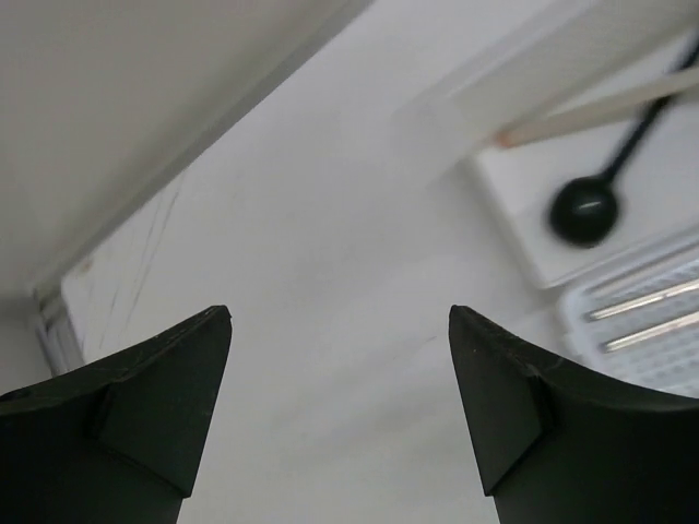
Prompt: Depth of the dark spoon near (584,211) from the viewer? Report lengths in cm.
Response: ~27.0 cm

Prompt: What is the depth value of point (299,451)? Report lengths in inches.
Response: ~15.2 in

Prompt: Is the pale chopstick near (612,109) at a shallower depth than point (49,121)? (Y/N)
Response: Y

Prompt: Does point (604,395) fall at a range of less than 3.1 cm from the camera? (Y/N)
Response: N

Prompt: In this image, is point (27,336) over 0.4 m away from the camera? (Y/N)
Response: Y

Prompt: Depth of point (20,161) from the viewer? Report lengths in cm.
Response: ~37.7 cm

